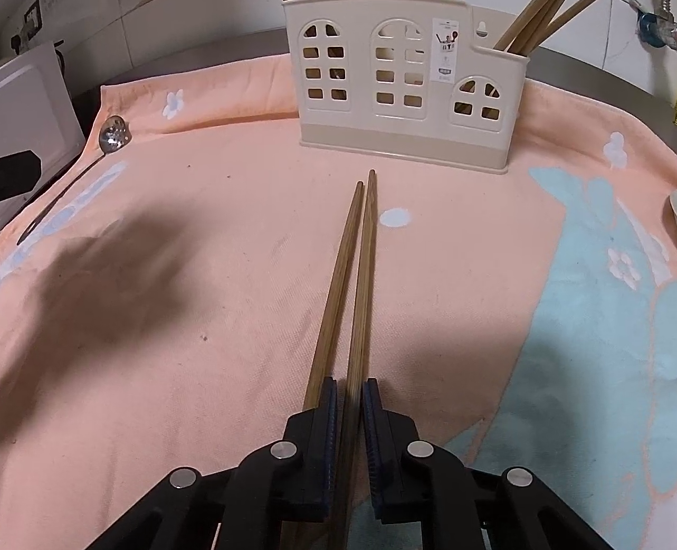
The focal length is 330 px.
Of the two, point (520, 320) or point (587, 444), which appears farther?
point (520, 320)

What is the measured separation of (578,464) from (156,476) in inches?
6.98

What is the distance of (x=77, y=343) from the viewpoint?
149 mm

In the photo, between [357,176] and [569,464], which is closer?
[569,464]

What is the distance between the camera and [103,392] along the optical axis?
5.01 inches

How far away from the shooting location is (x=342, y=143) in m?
0.28

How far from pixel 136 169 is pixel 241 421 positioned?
1.094 ft

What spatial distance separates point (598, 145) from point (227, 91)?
0.44m

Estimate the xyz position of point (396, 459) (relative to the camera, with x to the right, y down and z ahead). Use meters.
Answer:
(0.014, 0.044, 0.069)

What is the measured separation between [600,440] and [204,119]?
48.0 centimetres

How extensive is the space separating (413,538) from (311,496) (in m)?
0.06

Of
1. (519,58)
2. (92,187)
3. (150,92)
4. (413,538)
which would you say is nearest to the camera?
(413,538)

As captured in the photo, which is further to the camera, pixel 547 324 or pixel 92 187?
pixel 92 187

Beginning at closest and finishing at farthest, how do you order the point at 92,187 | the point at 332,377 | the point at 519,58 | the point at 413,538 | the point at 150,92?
the point at 413,538 → the point at 332,377 → the point at 519,58 → the point at 92,187 → the point at 150,92

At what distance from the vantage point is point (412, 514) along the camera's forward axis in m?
0.06

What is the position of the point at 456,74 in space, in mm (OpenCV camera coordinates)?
(85, -151, 197)

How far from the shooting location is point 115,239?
217mm

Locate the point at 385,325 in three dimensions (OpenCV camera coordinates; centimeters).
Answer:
(2.2, 2.3, 14.8)

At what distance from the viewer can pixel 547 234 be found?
190 mm

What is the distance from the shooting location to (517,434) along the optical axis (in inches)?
4.15

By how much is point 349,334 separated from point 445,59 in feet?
0.67

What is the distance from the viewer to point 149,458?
4.16 inches

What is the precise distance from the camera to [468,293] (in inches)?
6.21
